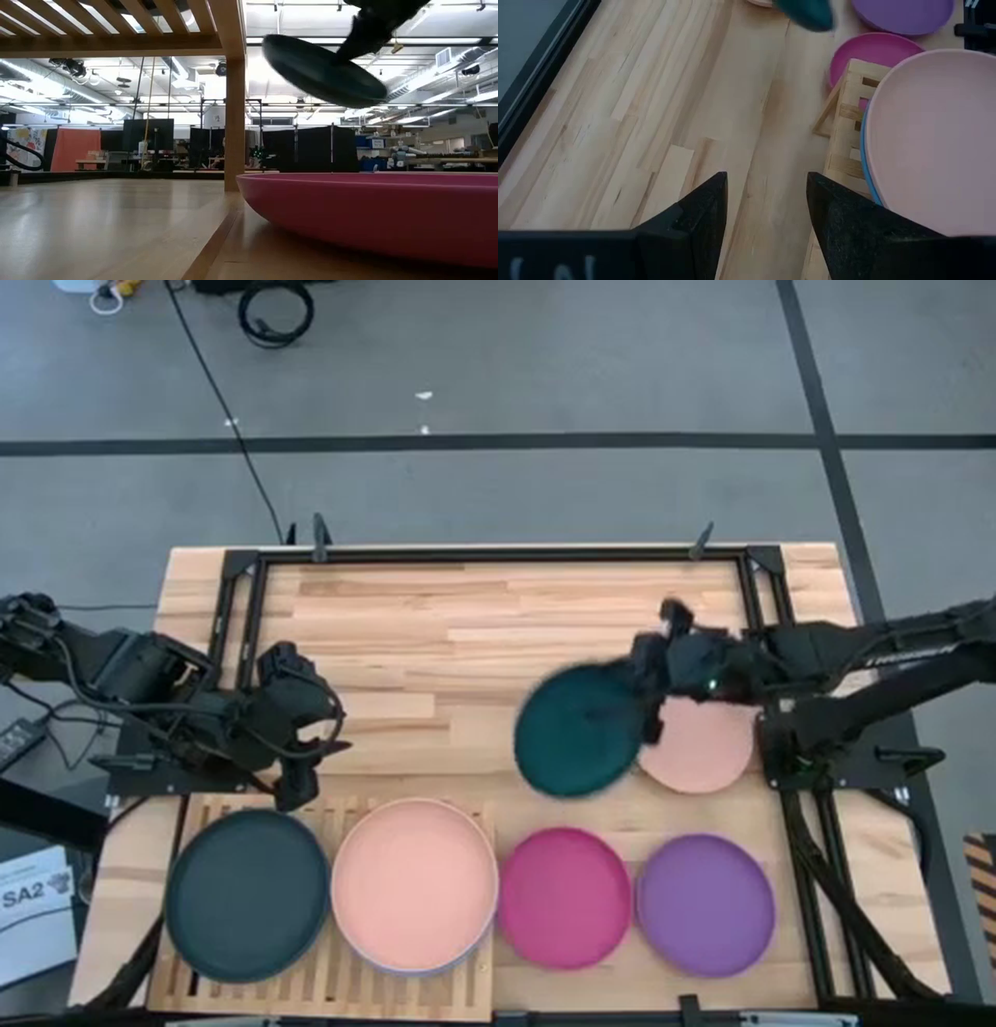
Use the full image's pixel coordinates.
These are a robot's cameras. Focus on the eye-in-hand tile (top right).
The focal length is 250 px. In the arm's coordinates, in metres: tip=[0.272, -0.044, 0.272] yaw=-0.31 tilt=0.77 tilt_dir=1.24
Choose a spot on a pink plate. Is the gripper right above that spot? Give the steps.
Pink plate: at (934, 140)
Spot straight below the gripper: (752, 234)
Error right in the picture ≈ 0.146 m
Error up in the picture ≈ 0.058 m
Picture right, in the arm's axes = (cos(yaw), sin(yaw)) = (cos(-0.31), sin(-0.31)) = (0.952, -0.305)
Picture up, in the arm's axes = (-sin(yaw), cos(yaw)) = (0.305, 0.952)
Move = error right × picture right + error up × picture up = 0.146 × (0.952, -0.305) + 0.058 × (0.305, 0.952) = (0.157, 0.011) m
Target = tip + move = (0.272, -0.044) + (0.157, 0.011) = (0.429, -0.033) m
Distance to move = √(0.157² + 0.011²) = 0.157 m
Lined up (within 0.02 m)? 0.157 ≥ 0.02, so no
